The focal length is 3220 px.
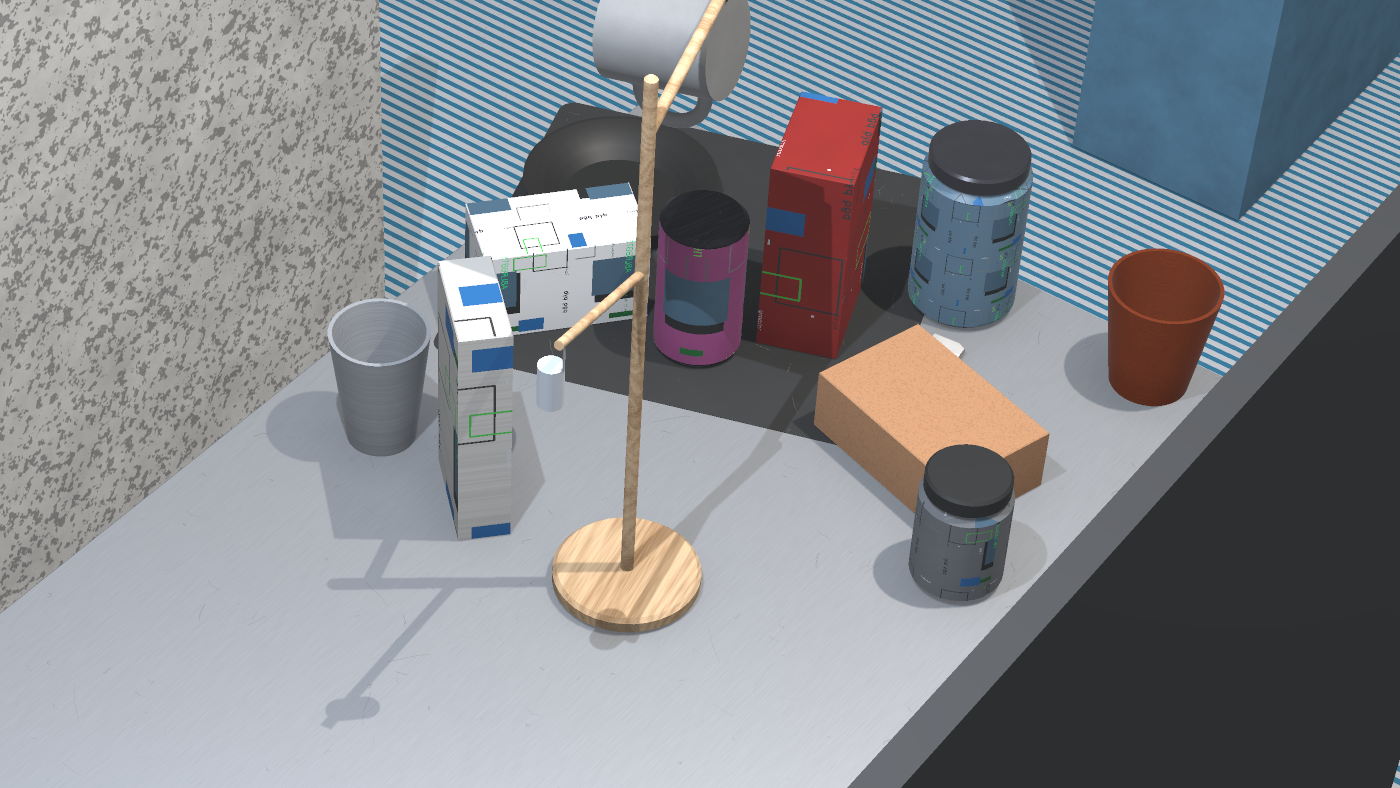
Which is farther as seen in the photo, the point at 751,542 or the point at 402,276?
the point at 402,276

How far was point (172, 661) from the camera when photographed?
215.8cm

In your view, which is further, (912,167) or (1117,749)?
(912,167)

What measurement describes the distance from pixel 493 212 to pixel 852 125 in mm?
277

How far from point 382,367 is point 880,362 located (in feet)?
1.197

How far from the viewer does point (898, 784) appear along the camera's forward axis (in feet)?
4.953

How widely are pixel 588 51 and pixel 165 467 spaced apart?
1.184 meters

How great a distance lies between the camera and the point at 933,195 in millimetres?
2379

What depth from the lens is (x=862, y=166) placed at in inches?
91.62

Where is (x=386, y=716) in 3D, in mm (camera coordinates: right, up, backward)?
(-207, -213, -2132)

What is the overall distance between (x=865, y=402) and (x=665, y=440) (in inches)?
5.94

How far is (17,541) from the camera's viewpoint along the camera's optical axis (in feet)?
8.823

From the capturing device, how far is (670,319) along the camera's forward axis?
2.377 m

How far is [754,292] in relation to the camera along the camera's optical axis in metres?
2.469

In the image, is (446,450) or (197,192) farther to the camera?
(197,192)

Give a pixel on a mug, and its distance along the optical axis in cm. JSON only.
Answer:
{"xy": [662, 43], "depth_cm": 203.6}

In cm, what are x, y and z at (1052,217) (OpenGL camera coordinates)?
(40.2, 20.1, -367.2)

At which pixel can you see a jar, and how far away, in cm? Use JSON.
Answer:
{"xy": [970, 223], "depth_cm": 237.5}

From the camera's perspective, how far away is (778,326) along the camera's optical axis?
2.409m
